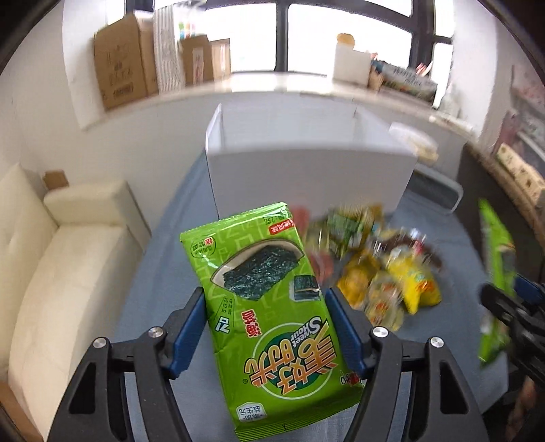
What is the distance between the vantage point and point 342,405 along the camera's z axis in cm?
6.9

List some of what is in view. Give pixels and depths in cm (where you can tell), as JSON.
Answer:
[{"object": "open white box", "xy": [306, 169], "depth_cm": 23.4}, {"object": "blue table", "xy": [149, 292], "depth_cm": 21.9}, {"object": "cream sofa", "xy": [68, 255]}, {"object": "green seaweed snack packet", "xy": [252, 265], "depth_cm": 11.1}]

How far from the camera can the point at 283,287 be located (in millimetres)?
104

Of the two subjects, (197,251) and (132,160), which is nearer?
(197,251)

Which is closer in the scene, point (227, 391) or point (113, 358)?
point (113, 358)

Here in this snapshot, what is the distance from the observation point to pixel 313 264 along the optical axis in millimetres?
212

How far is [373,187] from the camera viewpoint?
0.264 meters

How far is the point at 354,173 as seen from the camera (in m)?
0.245

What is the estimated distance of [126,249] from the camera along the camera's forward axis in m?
0.670

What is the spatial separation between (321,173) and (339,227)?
0.071 metres

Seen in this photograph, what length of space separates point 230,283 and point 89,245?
82.2cm

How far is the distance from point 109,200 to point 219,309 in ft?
2.421

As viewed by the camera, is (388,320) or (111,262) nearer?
(388,320)

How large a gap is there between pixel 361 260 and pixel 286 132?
30.2 cm

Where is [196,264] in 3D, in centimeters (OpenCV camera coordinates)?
(-4.1, 1.6, 11.3)

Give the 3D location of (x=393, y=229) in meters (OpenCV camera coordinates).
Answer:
(0.198, -0.009, 0.291)

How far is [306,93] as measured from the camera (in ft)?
1.420

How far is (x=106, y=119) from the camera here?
44.7 centimetres
